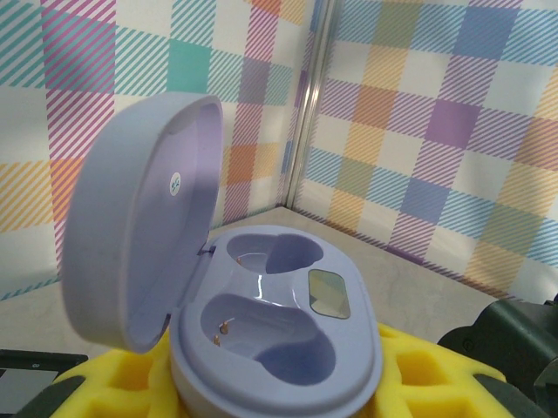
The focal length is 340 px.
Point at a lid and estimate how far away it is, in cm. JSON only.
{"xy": [166, 171], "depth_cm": 7.7}
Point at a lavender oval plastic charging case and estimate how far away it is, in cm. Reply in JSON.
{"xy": [264, 306], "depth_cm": 6.9}
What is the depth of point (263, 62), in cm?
70.7
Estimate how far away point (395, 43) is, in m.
0.752
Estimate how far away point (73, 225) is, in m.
0.049
